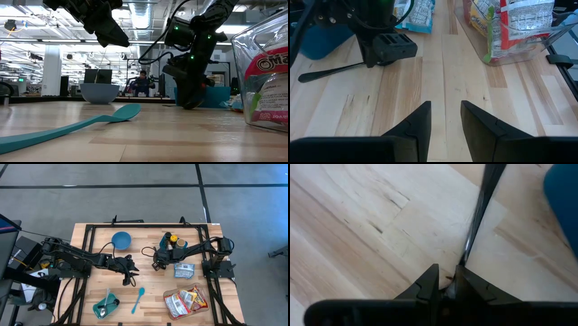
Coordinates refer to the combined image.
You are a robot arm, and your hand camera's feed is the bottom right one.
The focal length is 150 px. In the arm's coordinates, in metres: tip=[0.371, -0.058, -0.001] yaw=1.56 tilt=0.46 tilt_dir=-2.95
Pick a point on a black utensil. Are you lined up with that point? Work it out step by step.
Black utensil: pixel (479, 209)
Going straight down, the gripper lands at: (448, 269)
Error right in the image ≈ 0.026 m
Error up in the image ≈ 0.049 m
Image right, in the arm's axes = (cos(yaw), sin(yaw)) = (cos(1.56), sin(1.56)) = (0.011, 1.000)
Image up, in the arm's axes = (-sin(yaw), cos(yaw)) = (-1.000, 0.011)
Move = error right × image right + error up × image up = 0.026 × (0.011, 1.000) + 0.049 × (-1.000, 0.011) = (-0.049, 0.027) m
New position = tip + move = (0.371, -0.058) + (-0.049, 0.027) = (0.322, -0.031) m
Length of the move = √((-0.049)² + 0.027²) = 0.056 m
Lined up (within 0.02 m)? 0.056 ≥ 0.02, so no
